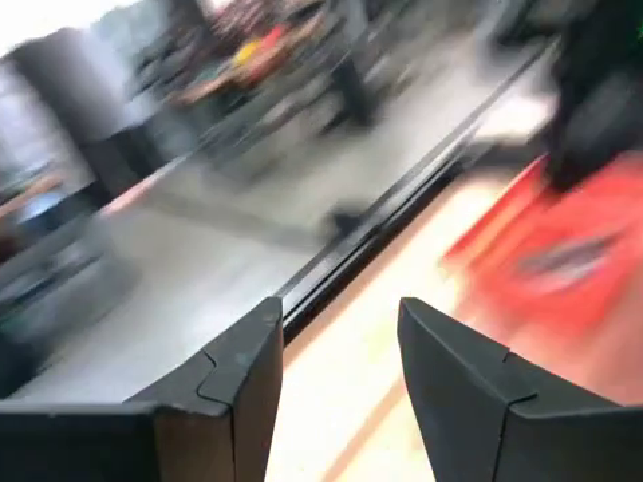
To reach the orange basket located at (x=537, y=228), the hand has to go right.
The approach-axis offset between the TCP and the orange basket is 30.3 centimeters.
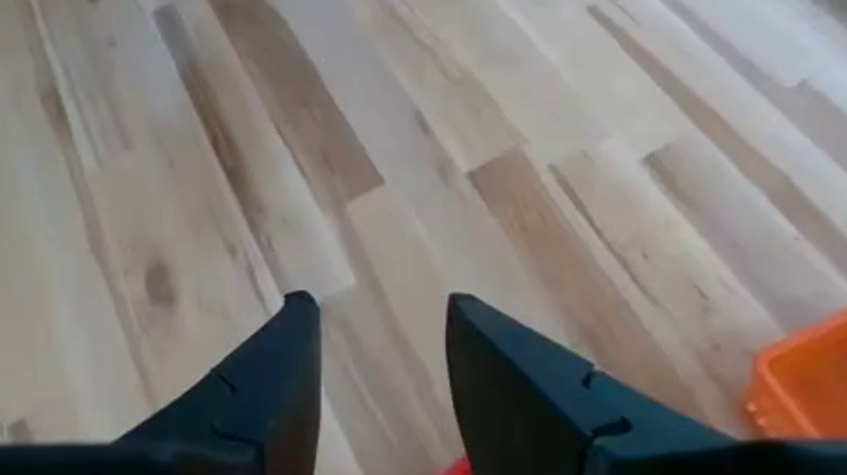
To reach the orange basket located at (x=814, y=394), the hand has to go right.
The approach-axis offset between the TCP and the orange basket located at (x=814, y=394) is 14.0 centimeters.
